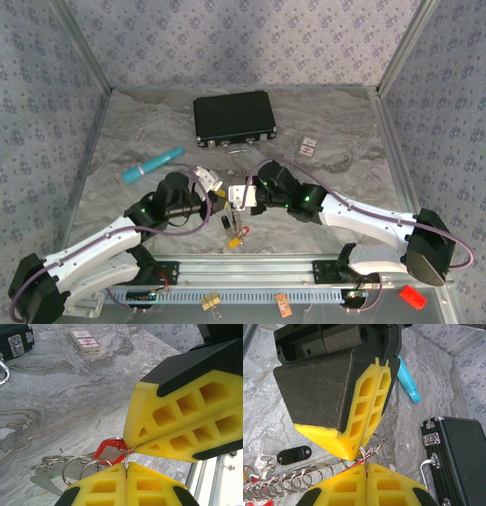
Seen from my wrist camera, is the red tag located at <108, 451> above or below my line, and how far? Up by 0.4 centimeters
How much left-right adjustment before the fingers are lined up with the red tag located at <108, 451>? Left by 1.2 centimeters
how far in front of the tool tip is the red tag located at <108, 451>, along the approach Approx. 1.3 centimeters
